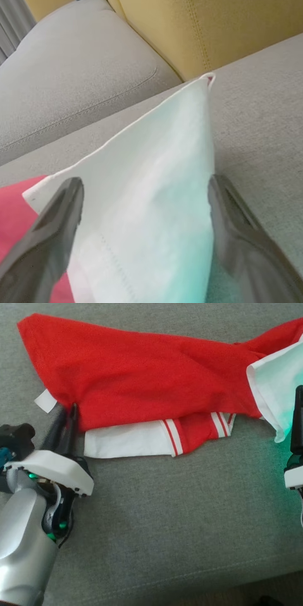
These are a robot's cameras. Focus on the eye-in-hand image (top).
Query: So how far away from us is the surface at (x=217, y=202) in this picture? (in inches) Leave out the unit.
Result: 3.7
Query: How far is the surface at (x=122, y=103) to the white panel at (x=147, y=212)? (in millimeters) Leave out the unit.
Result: 420
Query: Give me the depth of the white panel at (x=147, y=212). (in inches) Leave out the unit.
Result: 5.7
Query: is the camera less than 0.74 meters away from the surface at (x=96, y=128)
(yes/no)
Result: Yes.
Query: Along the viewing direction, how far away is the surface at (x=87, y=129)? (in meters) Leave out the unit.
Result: 0.364
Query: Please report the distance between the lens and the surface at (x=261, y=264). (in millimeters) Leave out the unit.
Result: 72
